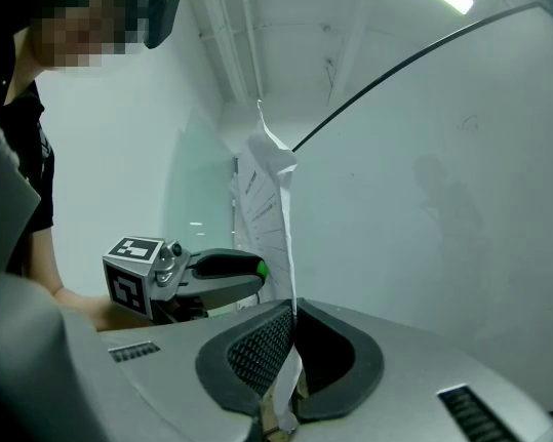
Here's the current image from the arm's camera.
Estimate the depth separation of the spot at pixel (306, 164) relative to the spot at pixel (398, 175).
A. 61.1 inches
B. 28.2 inches
C. 6.0 inches
D. 13.0 inches
D

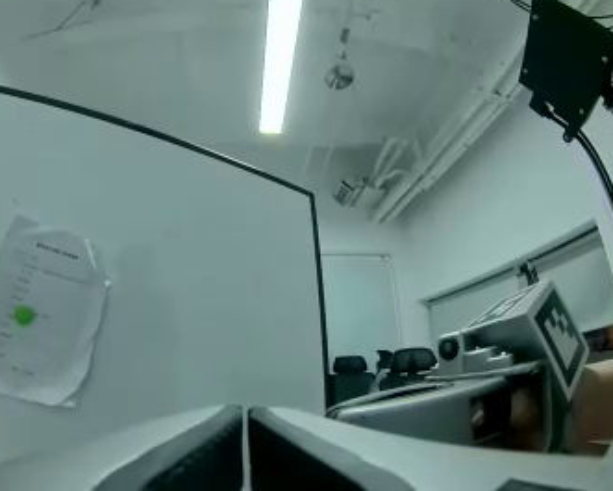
Estimate the depth separation of the spot at pixel (382, 84) relative to the spot at pixel (208, 28).
A. 25.6 inches
B. 18.2 inches
C. 12.9 inches
D. 36.1 inches
A

